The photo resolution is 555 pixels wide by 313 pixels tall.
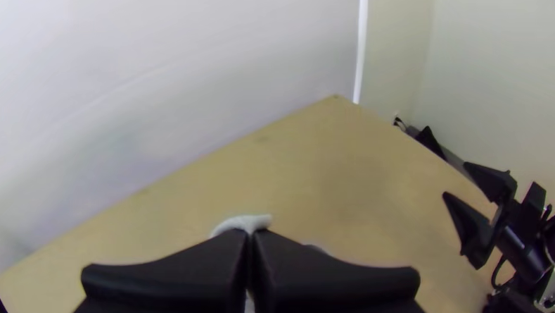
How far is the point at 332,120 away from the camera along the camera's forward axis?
63.1cm

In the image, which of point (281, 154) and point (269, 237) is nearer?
point (269, 237)

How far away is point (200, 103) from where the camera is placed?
55.7cm

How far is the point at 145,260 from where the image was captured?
0.357 meters

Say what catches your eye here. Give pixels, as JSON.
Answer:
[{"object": "shirt", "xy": [241, 223]}]

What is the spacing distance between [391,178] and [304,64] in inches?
16.98

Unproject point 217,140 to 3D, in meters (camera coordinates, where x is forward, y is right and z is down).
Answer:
(0.651, -0.165, -0.044)

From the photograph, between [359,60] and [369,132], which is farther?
[359,60]

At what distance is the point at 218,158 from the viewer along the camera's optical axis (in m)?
0.544

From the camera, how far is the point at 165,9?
38.2cm

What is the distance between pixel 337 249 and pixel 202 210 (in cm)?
25.6

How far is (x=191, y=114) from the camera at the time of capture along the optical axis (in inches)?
21.96

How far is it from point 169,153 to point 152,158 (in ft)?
0.158

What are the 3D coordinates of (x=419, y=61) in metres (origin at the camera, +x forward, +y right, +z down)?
(1.289, 0.932, -0.611)

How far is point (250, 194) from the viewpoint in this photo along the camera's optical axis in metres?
0.465

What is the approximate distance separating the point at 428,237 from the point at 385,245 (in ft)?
0.311

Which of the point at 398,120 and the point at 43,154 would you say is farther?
the point at 398,120

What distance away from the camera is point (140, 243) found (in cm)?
38.2
